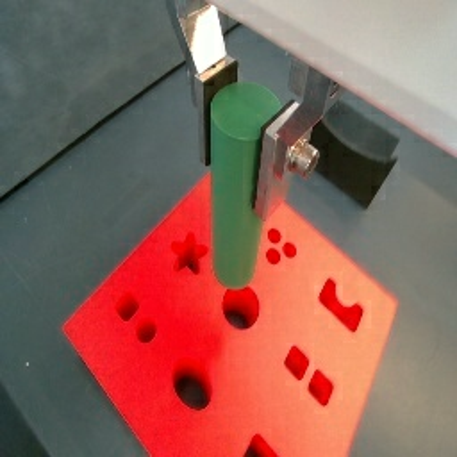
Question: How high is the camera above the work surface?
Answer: The camera is at 0.295 metres.

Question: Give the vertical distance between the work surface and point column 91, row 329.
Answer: It's 0.049 metres up.

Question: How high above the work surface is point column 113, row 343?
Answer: It's 0.050 metres up.

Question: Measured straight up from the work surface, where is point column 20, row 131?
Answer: Its height is 0.034 metres.

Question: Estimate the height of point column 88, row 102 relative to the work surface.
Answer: It's 0.025 metres up.

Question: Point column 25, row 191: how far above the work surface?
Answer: It's 0.000 metres up.

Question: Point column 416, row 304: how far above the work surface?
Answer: Its height is 0.000 metres.

